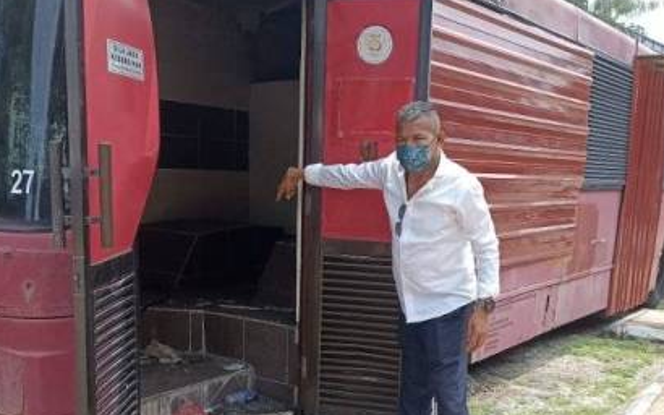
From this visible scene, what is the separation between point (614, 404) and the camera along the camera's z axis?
4993mm

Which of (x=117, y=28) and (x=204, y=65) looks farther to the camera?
(x=204, y=65)

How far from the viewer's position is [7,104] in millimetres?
2624

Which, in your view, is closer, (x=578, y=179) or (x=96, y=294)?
(x=96, y=294)

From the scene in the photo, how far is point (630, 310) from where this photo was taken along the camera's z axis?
8532 millimetres

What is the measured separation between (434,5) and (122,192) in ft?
6.63

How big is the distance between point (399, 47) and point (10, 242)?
6.46 feet

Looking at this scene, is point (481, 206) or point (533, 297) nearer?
point (481, 206)

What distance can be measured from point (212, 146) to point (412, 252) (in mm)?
3203

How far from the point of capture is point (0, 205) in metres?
2.64

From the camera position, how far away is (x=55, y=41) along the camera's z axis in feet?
8.23

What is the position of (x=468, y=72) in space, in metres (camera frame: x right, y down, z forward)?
(0.78, -0.77, 4.22)

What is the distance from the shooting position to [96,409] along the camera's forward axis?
2.45m

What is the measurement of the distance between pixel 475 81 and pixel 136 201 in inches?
90.8

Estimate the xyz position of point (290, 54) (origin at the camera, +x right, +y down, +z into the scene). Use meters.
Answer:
(-0.34, -1.24, 6.03)

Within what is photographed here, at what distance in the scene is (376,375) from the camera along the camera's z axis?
3.70 meters

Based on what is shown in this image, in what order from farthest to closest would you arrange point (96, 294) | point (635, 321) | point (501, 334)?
point (635, 321)
point (501, 334)
point (96, 294)

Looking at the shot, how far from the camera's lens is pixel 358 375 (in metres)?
3.72

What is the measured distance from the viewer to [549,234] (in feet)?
18.0

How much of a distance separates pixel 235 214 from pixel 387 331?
2.93 meters

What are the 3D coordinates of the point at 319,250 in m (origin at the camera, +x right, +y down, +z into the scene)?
(-0.06, 0.22, 3.74)

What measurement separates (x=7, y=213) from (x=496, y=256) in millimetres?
1974

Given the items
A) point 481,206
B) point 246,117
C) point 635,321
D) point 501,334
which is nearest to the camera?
point 481,206
